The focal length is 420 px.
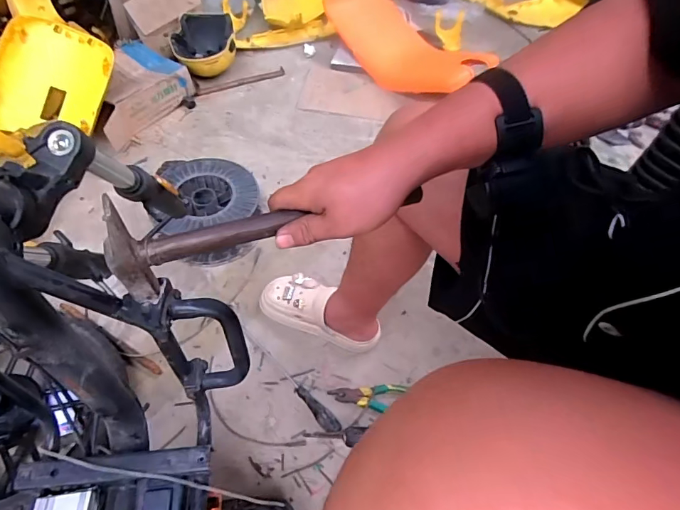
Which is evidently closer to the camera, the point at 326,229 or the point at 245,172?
the point at 326,229

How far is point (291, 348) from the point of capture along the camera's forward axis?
36.11 inches

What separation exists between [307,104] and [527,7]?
158.6 centimetres

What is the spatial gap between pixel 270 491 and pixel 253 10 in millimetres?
2015

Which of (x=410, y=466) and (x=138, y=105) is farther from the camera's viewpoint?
(x=138, y=105)

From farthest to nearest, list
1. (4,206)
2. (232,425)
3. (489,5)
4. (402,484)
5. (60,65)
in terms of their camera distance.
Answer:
(489,5) > (60,65) > (232,425) > (4,206) > (402,484)

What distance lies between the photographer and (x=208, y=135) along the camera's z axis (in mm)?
1352

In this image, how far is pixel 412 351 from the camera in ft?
3.013

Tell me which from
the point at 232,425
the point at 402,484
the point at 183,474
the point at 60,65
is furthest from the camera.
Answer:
the point at 60,65

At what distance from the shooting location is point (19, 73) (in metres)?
1.202

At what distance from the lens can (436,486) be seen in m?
0.137

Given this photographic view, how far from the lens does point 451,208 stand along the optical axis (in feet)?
1.648

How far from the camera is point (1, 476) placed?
0.782 m

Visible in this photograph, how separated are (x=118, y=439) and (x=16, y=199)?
34.6 cm

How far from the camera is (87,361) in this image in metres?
0.419

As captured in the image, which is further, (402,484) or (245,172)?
(245,172)

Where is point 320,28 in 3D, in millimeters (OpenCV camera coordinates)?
(-92, -1038, 1925)

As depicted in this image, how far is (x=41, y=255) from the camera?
0.498 meters

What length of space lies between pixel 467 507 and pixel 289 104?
62.74 inches

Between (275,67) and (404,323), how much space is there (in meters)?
1.222

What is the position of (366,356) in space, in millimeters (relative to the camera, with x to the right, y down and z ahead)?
(56, 216, 916)

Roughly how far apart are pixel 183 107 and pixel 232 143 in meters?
0.280

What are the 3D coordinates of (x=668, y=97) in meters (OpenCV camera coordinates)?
(0.253, -0.122, 0.338)
